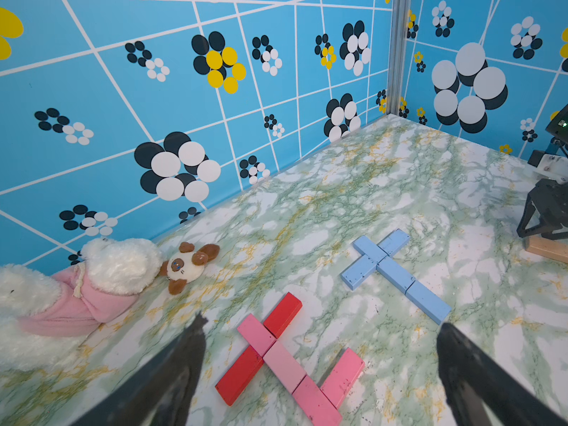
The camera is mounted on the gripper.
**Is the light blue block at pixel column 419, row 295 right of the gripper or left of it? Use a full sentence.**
The lateral correction needed for the light blue block at pixel column 419, row 295 is to the right.

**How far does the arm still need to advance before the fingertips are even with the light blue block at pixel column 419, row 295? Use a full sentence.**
The remaining forward travel before the fingers are even with the light blue block at pixel column 419, row 295 is 8.4 inches.

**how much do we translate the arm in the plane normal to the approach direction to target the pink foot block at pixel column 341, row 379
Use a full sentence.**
In the wrist camera view, aligning the jaws with the pink foot block at pixel column 341, row 379 takes a move of 1.3 inches right and 9.8 inches down.

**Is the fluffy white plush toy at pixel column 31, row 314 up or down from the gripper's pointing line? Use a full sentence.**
In the gripper frame, the vertical direction toward the fluffy white plush toy at pixel column 31, row 314 is down.

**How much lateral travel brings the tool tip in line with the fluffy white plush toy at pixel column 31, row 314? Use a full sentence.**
The arm's lateral step to align the jaws with the fluffy white plush toy at pixel column 31, row 314 is 14.4 inches left.

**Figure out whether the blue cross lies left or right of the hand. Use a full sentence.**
In the photo, the blue cross is found to the right of the gripper.

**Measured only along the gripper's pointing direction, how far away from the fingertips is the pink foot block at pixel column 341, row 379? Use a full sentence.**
In the pointing direction, the distance still to close between the jaws and the pink foot block at pixel column 341, row 379 is 4.6 inches.

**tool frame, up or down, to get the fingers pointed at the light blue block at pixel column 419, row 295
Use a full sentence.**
In the gripper frame, pointing straight at the light blue block at pixel column 419, row 295 requires the gripper to move down.

